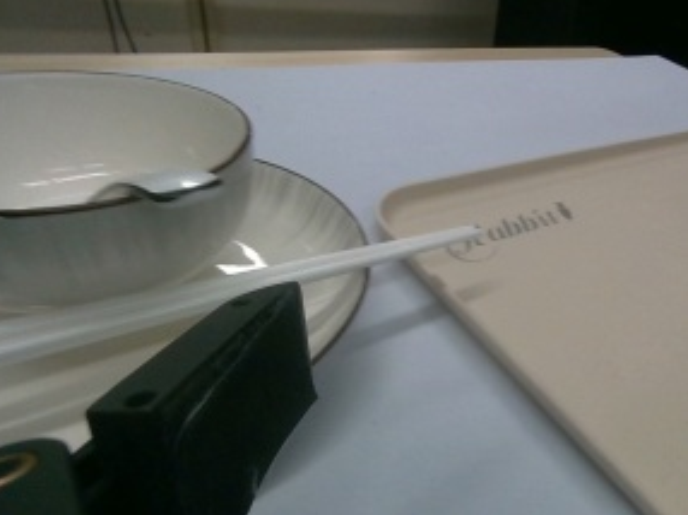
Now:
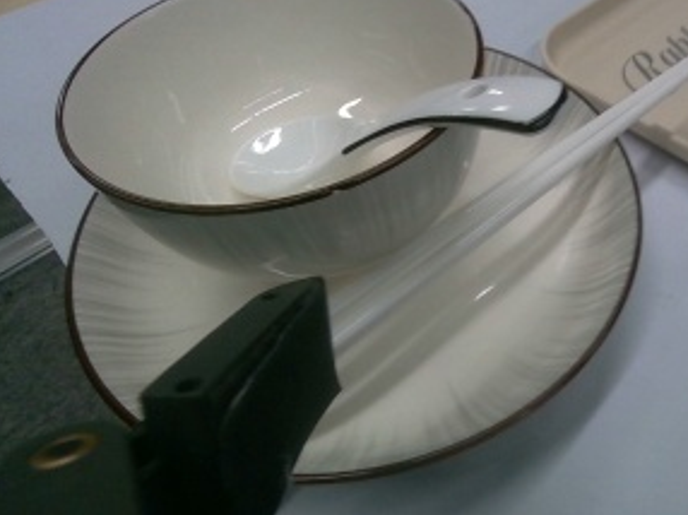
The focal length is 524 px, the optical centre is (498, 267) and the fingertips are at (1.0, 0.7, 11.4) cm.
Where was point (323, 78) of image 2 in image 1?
[136, 167]
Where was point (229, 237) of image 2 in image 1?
out of view
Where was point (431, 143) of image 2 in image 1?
[118, 206]
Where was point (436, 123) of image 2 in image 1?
[133, 192]
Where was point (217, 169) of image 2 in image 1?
out of view
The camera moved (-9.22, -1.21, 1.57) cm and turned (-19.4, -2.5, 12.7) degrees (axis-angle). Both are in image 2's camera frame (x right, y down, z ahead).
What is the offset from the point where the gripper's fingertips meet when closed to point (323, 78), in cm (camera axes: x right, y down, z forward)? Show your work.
In image 1: (136, 167)
Lens distortion: small
With the camera's turn undone = (136, 167) rotated by (19.4, 2.5, -12.7) degrees = (100, 62)
Parallax in x = 100 - 323 = -223 px
Pixels from centre = 100 - 498 = -398 px
Depth = (focal length * move right - pixels from centre * move ahead) / parallax = (524 * (-9.22) - (-398) * 1.57) / (-223) = (-4831.28 - (-624.86)) / (-223) = -4206.42 / (-223) = 18.9 cm
Right of the camera = (x - centre x) * depth / focal length = (323 - 498) * 18.9 / 524 = -6.3 cm
Down from the camera = (y - centre y) * depth / focal length = (78 - 267) * 18.9 / 524 = -6.8 cm
Offset = (right, down, depth) - fingertips = (-6.3, -6.8, 18.9) - (1.0, 0.7, 11.4) = (-7.3, -7.5, 7.5) cm
If I closed now, would that point be between the fingertips? no
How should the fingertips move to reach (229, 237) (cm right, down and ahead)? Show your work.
In image 1: out of view, so can't triangulate
Estimated depth: about 12.2 cm
Right of the camera = (x - centre x) * depth / focal length = (229 - 498) * 12.2 / 524 = -6.3 cm
Down from the camera = (y - centre y) * depth / focal length = (237 - 267) * 12.2 / 524 = -0.7 cm
Offset = (right, down, depth) - fingertips = (-6.3, -0.7, 12.2) - (1.0, 0.7, 11.4) = (-7.3, -1.4, 0.8) cm
If I closed now, would that point be between the fingertips? no
